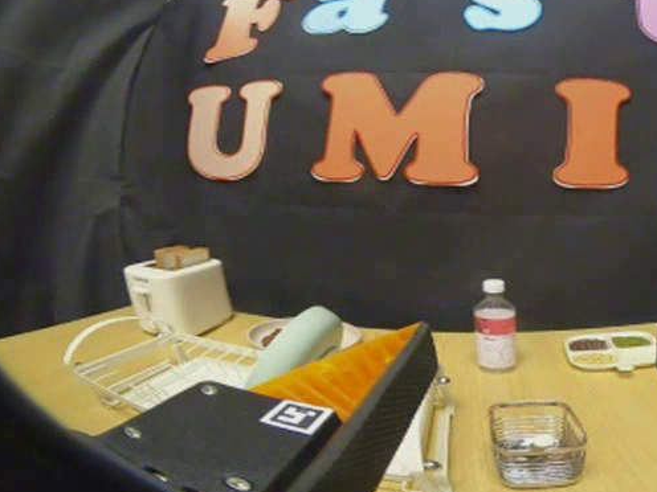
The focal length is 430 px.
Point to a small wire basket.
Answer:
(538, 443)

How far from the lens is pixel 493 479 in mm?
371

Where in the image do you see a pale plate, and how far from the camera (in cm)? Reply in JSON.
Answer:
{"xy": [260, 332], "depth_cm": 80.1}

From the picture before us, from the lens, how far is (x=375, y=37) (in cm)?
88.2

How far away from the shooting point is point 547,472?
0.327 meters

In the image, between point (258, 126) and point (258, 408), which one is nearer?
point (258, 408)

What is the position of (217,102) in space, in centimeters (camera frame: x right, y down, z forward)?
(-31.4, -38.5, 104.6)

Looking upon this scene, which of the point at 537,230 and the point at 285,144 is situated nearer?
the point at 537,230

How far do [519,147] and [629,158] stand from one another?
0.764ft

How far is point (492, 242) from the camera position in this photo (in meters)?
0.802

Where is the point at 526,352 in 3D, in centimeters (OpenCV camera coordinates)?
(31.1, 21.5, 65.7)

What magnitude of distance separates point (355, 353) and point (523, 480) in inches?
13.38

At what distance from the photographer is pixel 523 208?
77.5 cm

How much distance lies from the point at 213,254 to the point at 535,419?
0.823 meters

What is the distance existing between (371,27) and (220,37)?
45.1cm

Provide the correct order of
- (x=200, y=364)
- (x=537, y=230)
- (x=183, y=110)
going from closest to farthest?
(x=200, y=364), (x=537, y=230), (x=183, y=110)

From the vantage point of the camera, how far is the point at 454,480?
0.383 metres

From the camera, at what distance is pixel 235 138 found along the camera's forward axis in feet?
3.355

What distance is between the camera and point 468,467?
1.316ft
